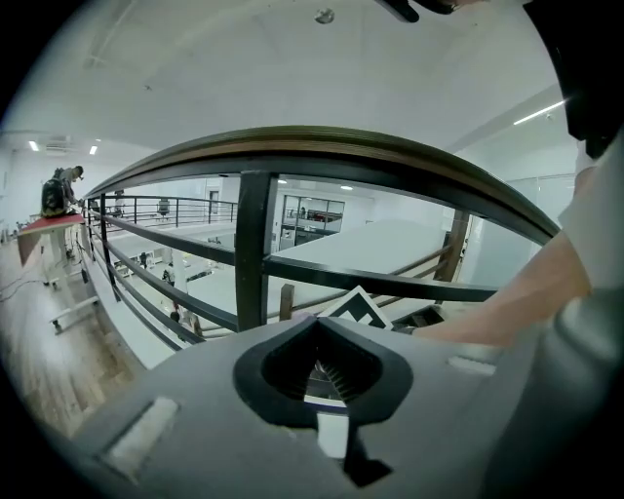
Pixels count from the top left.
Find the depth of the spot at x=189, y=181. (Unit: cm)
498 centimeters
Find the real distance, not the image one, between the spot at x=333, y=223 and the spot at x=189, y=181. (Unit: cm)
715 centimeters
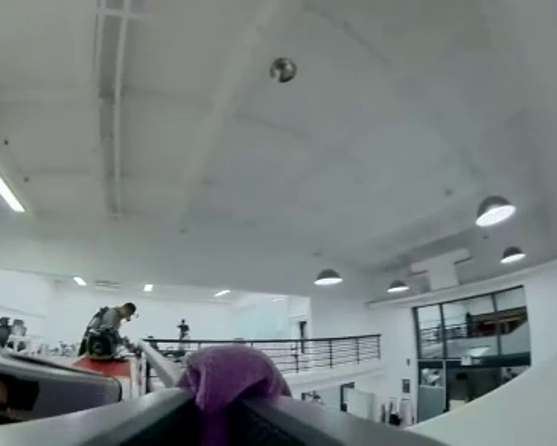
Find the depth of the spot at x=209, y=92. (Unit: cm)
232 centimeters
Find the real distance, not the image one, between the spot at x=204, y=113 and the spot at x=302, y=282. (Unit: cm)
451 centimeters
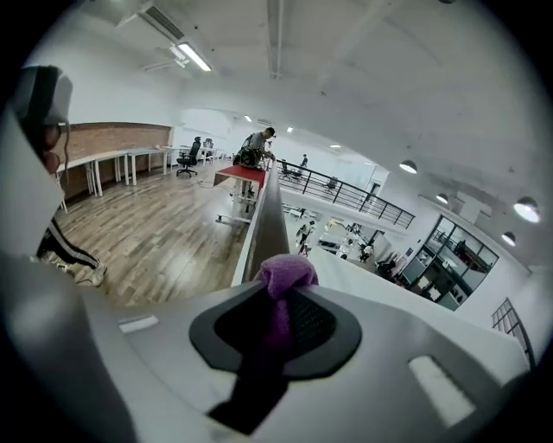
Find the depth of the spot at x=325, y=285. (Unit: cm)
224 centimeters
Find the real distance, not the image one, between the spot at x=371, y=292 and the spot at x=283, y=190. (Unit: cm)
349 centimeters
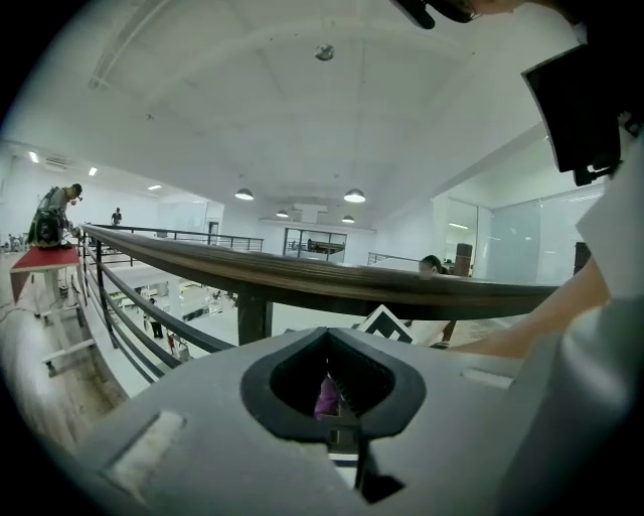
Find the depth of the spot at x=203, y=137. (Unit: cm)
272 centimeters
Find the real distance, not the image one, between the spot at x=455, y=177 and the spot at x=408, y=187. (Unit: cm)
159 centimeters
